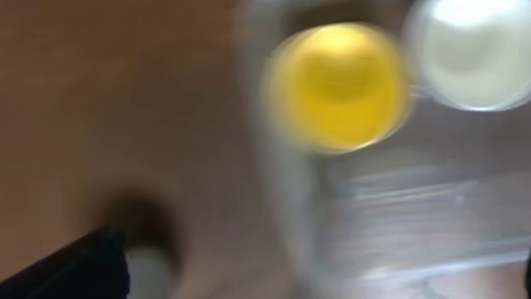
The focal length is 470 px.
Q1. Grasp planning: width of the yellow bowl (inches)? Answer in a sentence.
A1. A gripper closing on the yellow bowl needs an opening of about 3.2 inches.

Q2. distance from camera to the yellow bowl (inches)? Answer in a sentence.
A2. The image puts the yellow bowl at a depth of 11.1 inches.

